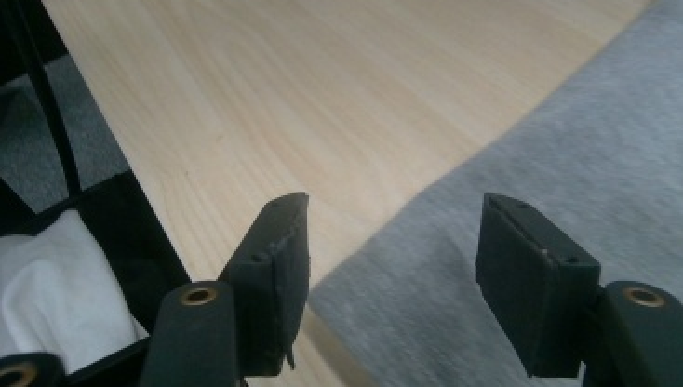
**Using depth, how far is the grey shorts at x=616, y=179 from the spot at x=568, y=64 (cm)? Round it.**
It's about 6 cm.

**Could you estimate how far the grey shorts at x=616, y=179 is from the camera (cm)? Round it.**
It's roughly 14 cm from the lens.

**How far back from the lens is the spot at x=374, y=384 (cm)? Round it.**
The camera is 11 cm from the spot at x=374, y=384.

